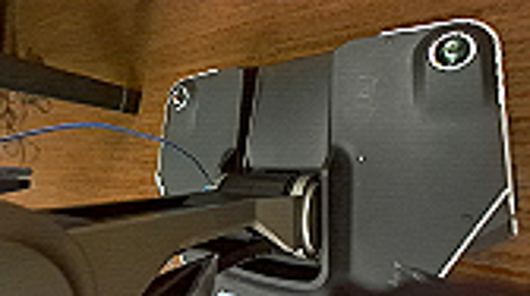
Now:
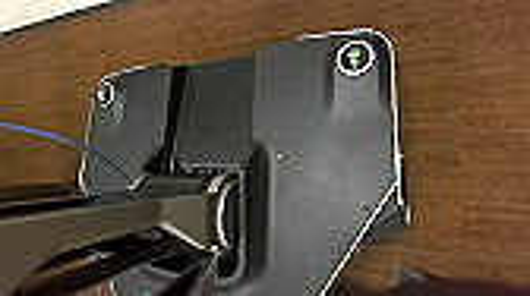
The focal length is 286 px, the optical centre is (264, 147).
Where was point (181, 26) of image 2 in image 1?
[247, 28]
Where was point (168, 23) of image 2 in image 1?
[234, 26]
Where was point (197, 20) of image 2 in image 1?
[263, 21]
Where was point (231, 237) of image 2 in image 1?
[315, 241]
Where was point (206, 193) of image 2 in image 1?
[290, 196]
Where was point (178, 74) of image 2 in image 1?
[249, 75]
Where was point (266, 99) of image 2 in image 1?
[347, 98]
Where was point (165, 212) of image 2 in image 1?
[258, 213]
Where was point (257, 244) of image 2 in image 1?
[340, 249]
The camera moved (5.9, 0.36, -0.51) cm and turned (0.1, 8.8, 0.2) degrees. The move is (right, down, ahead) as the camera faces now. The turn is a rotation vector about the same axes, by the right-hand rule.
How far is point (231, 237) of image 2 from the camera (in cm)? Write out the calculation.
In image 1: (315, 241)
Lens distortion: small
Without the rotation = (315, 241) rotated by (-0.1, -8.8, -0.2) degrees = (271, 240)
Shift in x = 271 − 231 = 40 px
Pixels from centre = 271 − 264 = 7 px
Depth = (focal length × move right − pixels from centre × move ahead) / shift = (286 × 5.9 − 7 × (-0.51)) / 40 = (1687.4 − (-3.57)) / 40 = 1690.97 / 40 = 42.3 cm
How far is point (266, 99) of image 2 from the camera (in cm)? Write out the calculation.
In image 1: (347, 98)
Lens distortion: small
Without the rotation = (347, 98) rotated by (-0.1, -8.8, -0.2) degrees = (301, 100)
Shift in x = 301 − 266 = 35 px
Pixels from centre = 301 − 264 = 37 px
Depth = (focal length × move right − pixels from centre × move ahead) / shift = (286 × 5.9 − 37 × (-0.51)) / 35 = (1687.4 − (-18.87)) / 35 = 1706.27 / 35 = 48.8 cm
